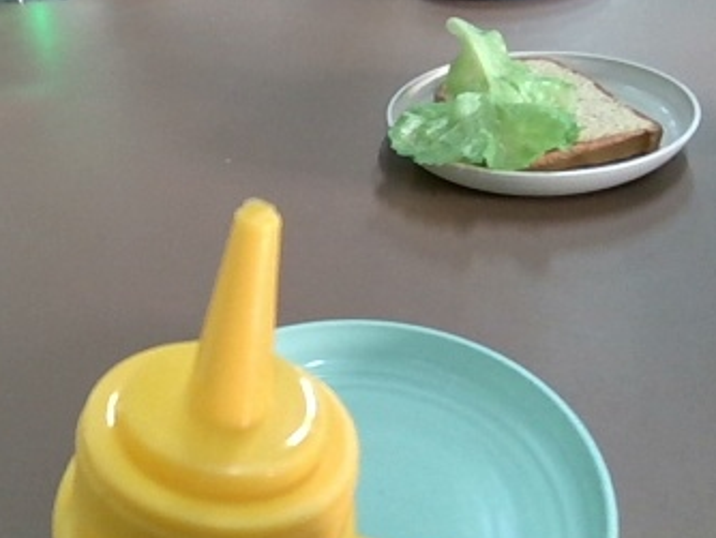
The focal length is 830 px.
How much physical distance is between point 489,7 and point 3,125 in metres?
0.48

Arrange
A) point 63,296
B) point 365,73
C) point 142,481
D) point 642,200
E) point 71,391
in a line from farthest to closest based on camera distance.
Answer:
point 365,73
point 642,200
point 63,296
point 71,391
point 142,481

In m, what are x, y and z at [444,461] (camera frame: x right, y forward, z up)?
(0.035, 0.341, -0.079)

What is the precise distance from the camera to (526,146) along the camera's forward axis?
51.0cm

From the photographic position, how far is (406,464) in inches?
13.47

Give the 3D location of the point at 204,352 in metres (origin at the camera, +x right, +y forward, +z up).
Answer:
(-0.020, 0.105, -0.011)

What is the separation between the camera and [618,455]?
0.35m

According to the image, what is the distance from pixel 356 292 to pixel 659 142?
22.5 cm

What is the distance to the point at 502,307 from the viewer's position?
0.44 meters

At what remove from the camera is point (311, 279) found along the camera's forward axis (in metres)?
0.47

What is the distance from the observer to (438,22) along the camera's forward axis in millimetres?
809

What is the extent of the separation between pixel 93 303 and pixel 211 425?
37.7 centimetres

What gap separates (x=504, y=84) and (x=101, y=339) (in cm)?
30.1

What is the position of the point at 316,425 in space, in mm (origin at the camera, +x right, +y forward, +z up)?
(-6, 109, -21)

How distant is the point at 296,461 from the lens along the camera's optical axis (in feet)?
0.34

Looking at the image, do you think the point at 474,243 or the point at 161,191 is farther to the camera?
the point at 161,191

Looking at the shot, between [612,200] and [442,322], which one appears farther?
[612,200]

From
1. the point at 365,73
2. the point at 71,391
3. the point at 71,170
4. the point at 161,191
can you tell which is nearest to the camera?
the point at 71,391

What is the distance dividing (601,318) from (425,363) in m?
0.10

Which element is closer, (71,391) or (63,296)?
(71,391)

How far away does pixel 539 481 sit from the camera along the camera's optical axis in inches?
12.88

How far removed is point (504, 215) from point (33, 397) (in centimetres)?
29.0

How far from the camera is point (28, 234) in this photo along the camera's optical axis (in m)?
0.53
